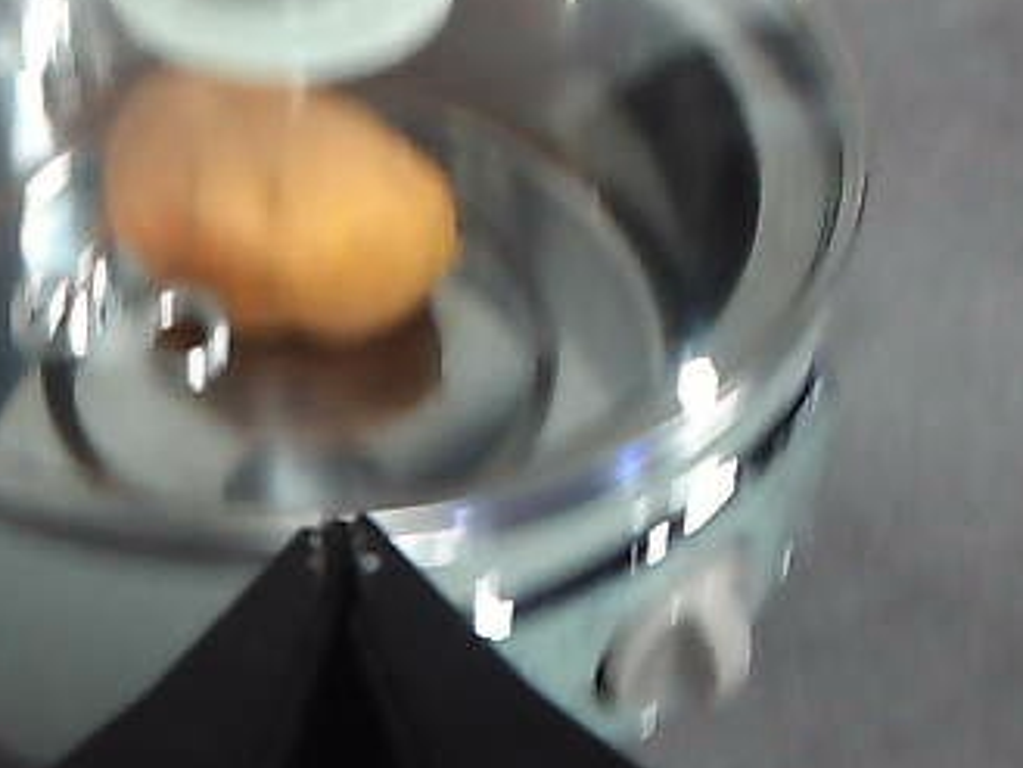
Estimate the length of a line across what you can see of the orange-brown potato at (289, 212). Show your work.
Actual size: about 9.0 cm
Edge pixels: (104, 188), (459, 235)
Apparent size = sqrt((459 - 104)^2 + (235 - 188)^2) = 358 px
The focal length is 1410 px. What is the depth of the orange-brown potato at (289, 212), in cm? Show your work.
Distance from the camera = focal length * actual size / apparent size = 1410 * 9.0 / 358 = 35.4 cm
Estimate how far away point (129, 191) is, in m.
0.342
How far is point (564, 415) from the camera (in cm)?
36.6
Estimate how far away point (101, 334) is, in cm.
37.0
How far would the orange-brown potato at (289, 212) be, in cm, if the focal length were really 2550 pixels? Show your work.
Distance from the camera = focal length * actual size / apparent size = 2550 * 9.0 / 358 = 64.1 cm
